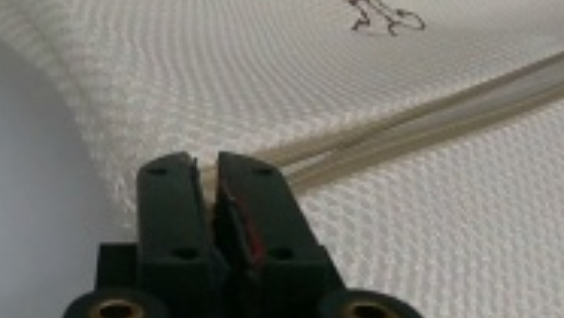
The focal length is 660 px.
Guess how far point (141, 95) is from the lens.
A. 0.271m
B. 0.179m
B. 0.179m

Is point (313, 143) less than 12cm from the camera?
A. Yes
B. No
B. No

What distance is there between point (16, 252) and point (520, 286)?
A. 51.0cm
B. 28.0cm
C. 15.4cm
C. 15.4cm

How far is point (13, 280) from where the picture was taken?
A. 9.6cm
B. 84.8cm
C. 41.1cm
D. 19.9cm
D. 19.9cm

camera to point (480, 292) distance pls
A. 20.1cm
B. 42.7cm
A. 20.1cm

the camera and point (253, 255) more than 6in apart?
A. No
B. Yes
A. No

